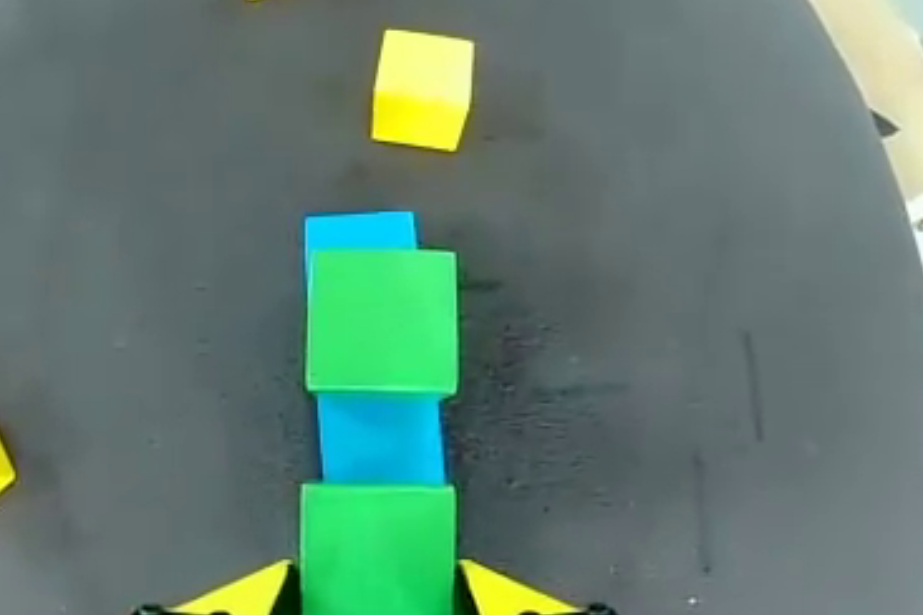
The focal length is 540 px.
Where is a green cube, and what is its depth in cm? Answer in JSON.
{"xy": [374, 543], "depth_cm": 9.9}
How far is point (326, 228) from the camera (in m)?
0.139
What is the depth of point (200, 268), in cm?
16.6
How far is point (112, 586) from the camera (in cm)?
14.8
